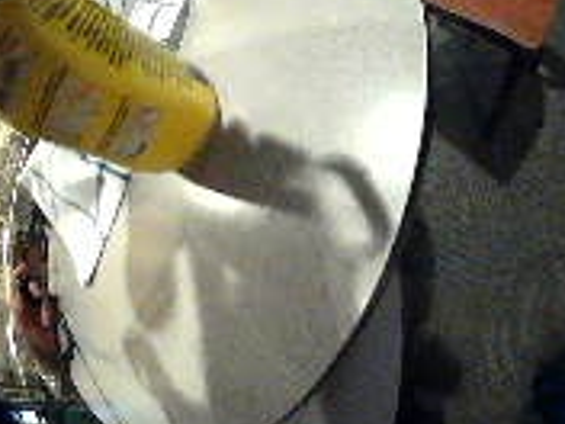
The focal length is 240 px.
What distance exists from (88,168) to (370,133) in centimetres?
23.3

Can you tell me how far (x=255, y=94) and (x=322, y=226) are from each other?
68 millimetres

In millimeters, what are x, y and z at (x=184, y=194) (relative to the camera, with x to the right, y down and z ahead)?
(-50, -8, 120)

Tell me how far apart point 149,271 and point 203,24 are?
17.6cm

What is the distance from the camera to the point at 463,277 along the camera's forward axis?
0.63 metres

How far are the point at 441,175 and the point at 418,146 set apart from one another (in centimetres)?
79.3

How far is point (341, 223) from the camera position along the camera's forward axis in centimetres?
7.4

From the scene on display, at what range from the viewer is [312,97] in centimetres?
8.4

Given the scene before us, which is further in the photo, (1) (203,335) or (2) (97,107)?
(1) (203,335)

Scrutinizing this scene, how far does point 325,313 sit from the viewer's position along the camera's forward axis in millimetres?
74

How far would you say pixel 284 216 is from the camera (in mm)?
86

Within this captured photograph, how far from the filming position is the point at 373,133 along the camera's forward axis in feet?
0.23

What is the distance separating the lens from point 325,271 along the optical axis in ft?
0.25

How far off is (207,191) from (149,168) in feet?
0.10

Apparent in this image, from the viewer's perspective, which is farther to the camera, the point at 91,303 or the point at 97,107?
the point at 91,303

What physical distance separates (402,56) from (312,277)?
0.263 ft

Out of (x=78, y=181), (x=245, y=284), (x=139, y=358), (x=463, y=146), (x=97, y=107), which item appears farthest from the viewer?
(x=463, y=146)

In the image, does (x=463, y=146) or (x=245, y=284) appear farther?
(x=463, y=146)

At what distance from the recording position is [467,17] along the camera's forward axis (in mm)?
264

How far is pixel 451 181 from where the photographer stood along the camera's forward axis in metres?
0.67

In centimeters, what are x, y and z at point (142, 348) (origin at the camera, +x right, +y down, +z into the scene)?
(-8.7, 9.0, 13.3)

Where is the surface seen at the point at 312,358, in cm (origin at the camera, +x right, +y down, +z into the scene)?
(0.9, 4.8, 7.4)

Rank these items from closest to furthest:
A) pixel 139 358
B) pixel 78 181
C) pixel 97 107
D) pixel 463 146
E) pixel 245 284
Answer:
pixel 97 107, pixel 245 284, pixel 139 358, pixel 78 181, pixel 463 146
